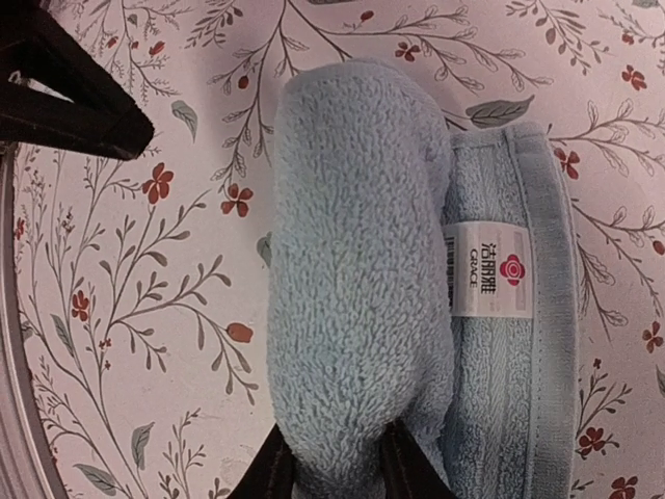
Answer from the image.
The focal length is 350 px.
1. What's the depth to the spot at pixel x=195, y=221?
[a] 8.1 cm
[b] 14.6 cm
[b]
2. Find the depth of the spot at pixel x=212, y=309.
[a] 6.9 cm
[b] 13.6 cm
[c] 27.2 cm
[b]
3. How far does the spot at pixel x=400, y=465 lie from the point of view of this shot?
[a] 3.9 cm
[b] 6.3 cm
[b]
